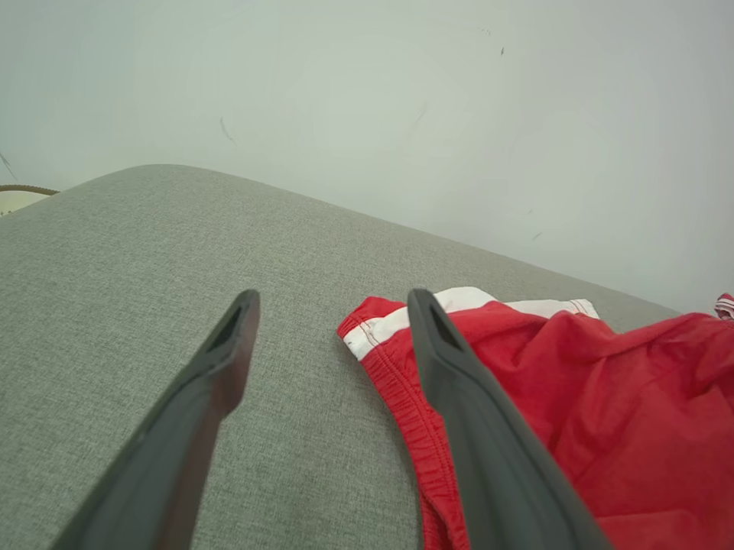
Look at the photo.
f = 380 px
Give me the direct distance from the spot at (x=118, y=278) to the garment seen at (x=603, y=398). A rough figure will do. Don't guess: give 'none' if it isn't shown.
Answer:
Around 30 centimeters.
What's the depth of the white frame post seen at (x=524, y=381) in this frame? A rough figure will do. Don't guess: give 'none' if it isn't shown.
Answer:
none
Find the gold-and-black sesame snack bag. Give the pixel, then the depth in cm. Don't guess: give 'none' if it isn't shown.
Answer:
none
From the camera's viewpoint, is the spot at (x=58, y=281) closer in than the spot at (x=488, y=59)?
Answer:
Yes.
